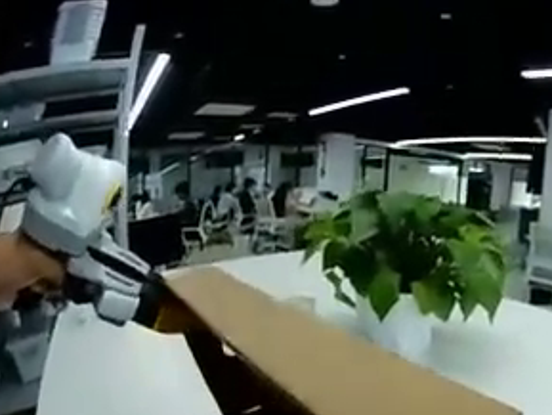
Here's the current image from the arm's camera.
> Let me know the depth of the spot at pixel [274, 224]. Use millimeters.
5419 millimeters
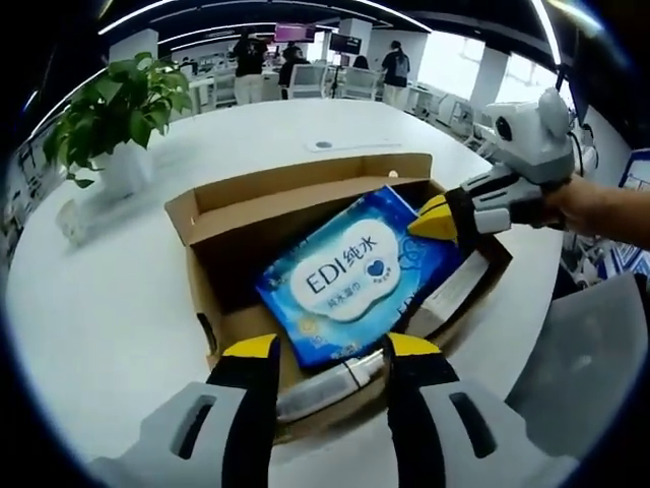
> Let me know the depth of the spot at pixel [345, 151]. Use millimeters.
477 millimeters
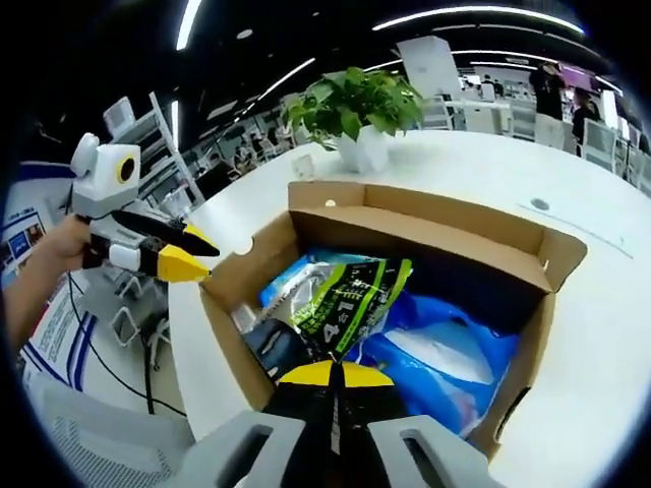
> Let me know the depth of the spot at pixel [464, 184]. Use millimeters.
362 millimeters
